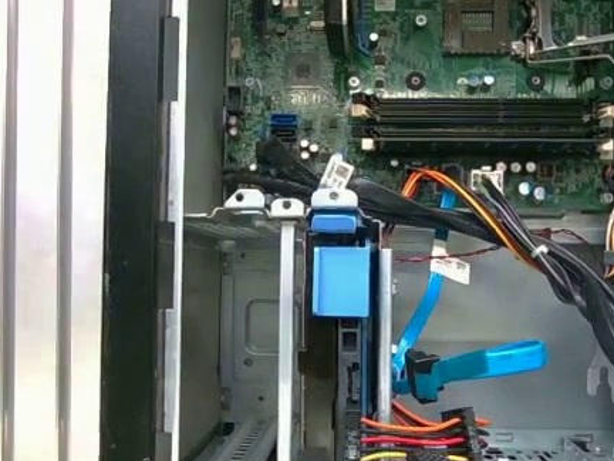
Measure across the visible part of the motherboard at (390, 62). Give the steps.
Real size ≈ 23.8 cm
Edges: (228, 62), (611, 62)
Size in the image = 611 − 228 = 383 px
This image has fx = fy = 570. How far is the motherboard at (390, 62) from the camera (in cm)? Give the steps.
Depth = focal length × real size ÷ size in the image = 570 × 23.8 ÷ 383 = 35.4 cm
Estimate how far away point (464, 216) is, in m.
0.31
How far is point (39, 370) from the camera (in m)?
0.38
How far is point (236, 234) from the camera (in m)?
0.32
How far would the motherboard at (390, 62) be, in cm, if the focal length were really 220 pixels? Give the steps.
Depth = focal length × real size ÷ size in the image = 220 × 23.8 ÷ 383 = 13.7 cm
